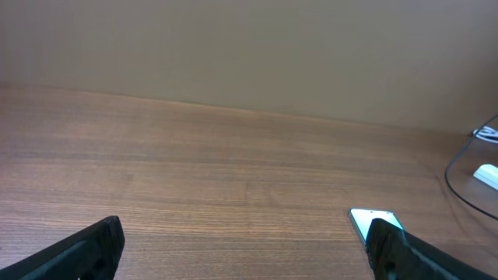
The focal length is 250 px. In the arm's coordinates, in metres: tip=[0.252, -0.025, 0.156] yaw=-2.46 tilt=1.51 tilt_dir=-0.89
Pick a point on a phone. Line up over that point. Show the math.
Phone: at (362, 215)
Going straight down, the gripper lands: below the picture
Offset right in the picture ≈ 0.190 m
Offset up in the picture ≈ 0.194 m
Picture right, in the arm's axes = (cos(yaw), sin(yaw)) = (cos(-2.46), sin(-2.46)) = (-0.777, -0.630)
Picture up, in the arm's axes = (-sin(yaw), cos(yaw)) = (0.630, -0.777)
Move = offset right × picture right + offset up × picture up = 0.190 × (-0.777, -0.630) + 0.194 × (0.630, -0.777) = (-0.025, -0.270) m
Goal = tip + move = (0.252, -0.025) + (-0.025, -0.270) = (0.227, -0.295) m
Length of the move = √((-0.025)² + (-0.270)²) = 0.271 m
Lined up already (within 0.02 m)? 0.271 ≥ 0.02, so no
